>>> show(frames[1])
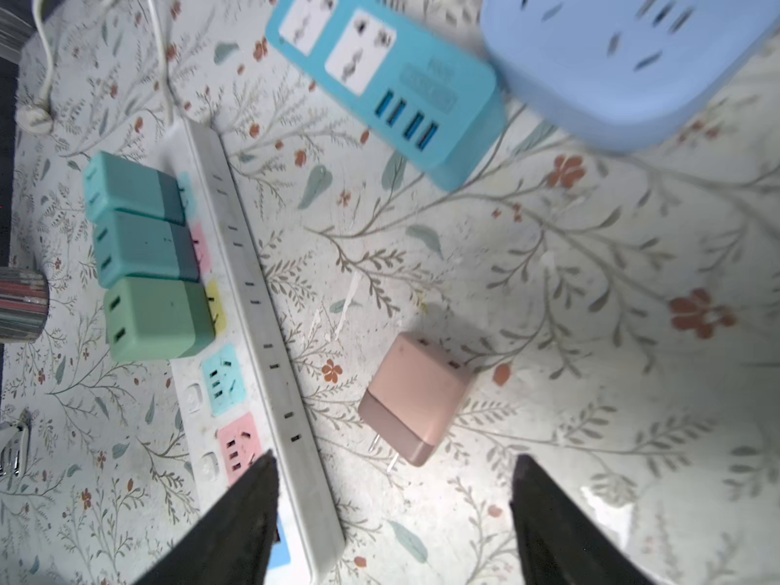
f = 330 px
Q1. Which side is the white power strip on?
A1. Left

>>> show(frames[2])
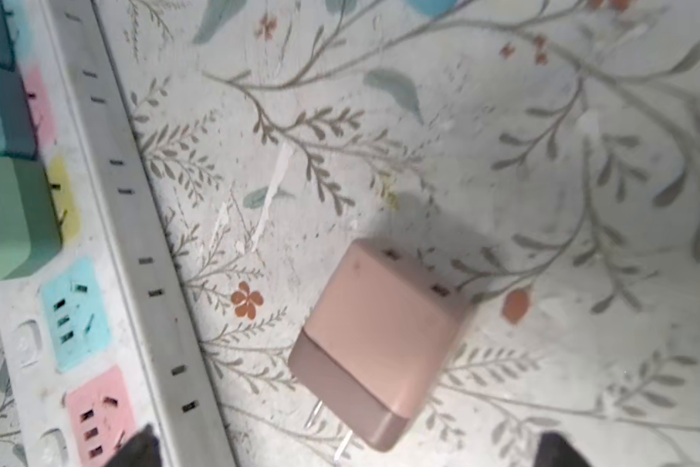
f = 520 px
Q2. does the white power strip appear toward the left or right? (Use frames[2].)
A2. Left

